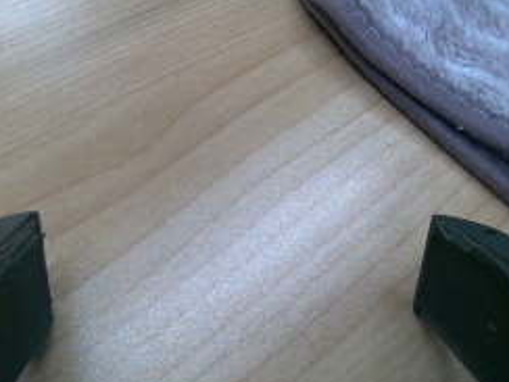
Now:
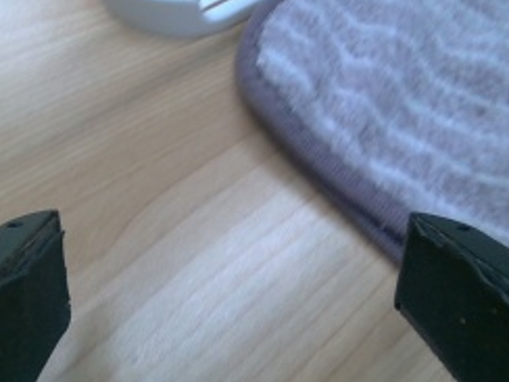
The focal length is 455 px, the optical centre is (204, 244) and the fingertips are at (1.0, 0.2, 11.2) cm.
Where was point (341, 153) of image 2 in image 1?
[413, 50]
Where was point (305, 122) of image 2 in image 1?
[374, 16]
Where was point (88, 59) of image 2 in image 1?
out of view
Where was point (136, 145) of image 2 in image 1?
[184, 42]
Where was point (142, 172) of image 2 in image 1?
[191, 69]
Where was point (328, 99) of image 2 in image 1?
out of view
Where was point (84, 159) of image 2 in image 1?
[127, 55]
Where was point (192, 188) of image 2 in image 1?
[246, 88]
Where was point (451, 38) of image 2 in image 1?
out of view
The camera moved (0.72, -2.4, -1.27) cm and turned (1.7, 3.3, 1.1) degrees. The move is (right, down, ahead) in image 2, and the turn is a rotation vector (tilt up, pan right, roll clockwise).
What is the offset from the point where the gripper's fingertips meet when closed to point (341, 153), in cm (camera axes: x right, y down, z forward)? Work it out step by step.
Match in image 1: (413, 50)
Lens distortion: small
Corrected for the turn = (413, 50) rotated by (-1.7, -3.3, -1.1) degrees = (376, 67)
Shift in y = 67 − 153 = -86 px
Pixels from centre = 67 − 244 = -177 px
Depth = (focal length × move down − pixels from centre × move ahead) ÷ shift = (455 × (-2.4) − (-177) × (-1.27)) ÷ (-86) = (-1092 − 224.79) ÷ (-86) = -1316.79 ÷ (-86) = 15.3 cm
Right of the camera = (x − centre x) × depth ÷ focal length = (341 − 204) × 15.3 ÷ 455 = 4.6 cm
Down from the camera = (y − centre y) × depth ÷ focal length = (153 − 244) × 15.3 ÷ 455 = -3.1 cm
From the fingertips = (right, down, depth) − fingertips = (4.6, -3.1, 15.3) − (1.0, 0.2, 11.2) = (3.6, -3.3, 4.1) cm
Between the fingers? no
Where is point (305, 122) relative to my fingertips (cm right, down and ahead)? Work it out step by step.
Match in image 1: (374, 16)
Lens distortion: small
Corrected for the turn = (374, 16) rotated by (-1.7, -3.3, -1.1) degrees = (338, 34)
Shift in y = 34 − 122 = -88 px
Pixels from centre = 34 − 244 = -210 px
Depth = (focal length × move down − pixels from centre × move ahead) ÷ shift = (455 × (-2.4) − (-210) × (-1.27)) ÷ (-88) = (-1092 − 266.7) ÷ (-88) = -1358.7 ÷ (-88) = 15.4 cm
Right of the camera = (x − centre x) × depth ÷ focal length = (305 − 204) × 15.4 ÷ 455 = 3.4 cm
Down from the camera = (y − centre y) × depth ÷ focal length = (122 − 244) × 15.4 ÷ 455 = -4.1 cm
From the fingertips = (right, down, depth) − fingertips = (3.4, -4.1, 15.4) − (1.0, 0.2, 11.2) = (2.4, -4.3, 4.2) cm
Between the fingers? no
